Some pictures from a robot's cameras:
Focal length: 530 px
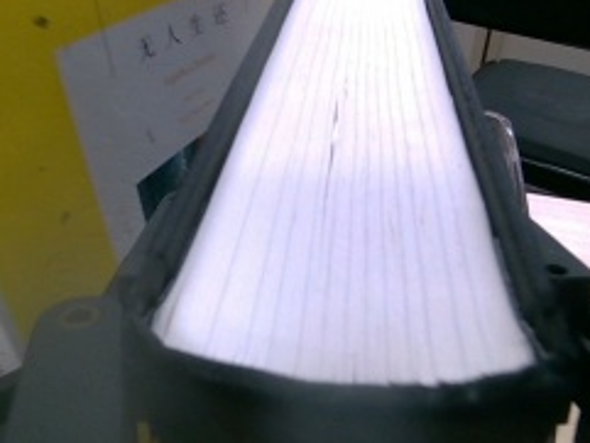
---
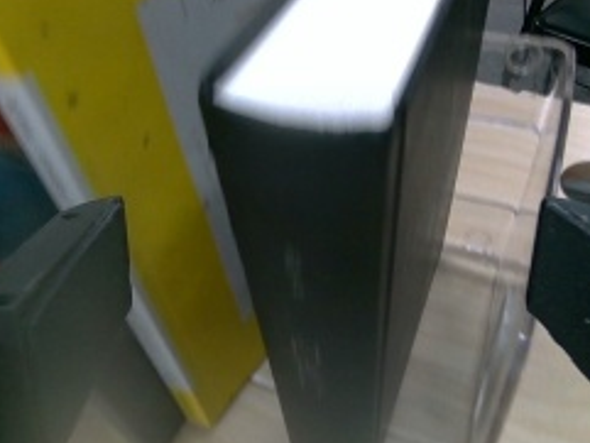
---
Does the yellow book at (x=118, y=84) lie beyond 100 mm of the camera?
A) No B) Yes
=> B
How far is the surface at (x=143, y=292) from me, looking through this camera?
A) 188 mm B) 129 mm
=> A
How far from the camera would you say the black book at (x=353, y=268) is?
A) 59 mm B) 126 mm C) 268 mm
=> B
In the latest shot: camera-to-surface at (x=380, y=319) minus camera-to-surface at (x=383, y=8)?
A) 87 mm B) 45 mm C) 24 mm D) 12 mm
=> C
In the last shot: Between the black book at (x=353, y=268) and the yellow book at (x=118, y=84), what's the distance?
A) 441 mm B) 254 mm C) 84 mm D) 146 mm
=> C
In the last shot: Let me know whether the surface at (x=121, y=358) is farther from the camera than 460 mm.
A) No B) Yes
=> A
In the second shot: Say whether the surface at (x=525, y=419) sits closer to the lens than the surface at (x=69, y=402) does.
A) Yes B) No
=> B
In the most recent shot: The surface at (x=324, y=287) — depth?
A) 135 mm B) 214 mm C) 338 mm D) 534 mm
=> A
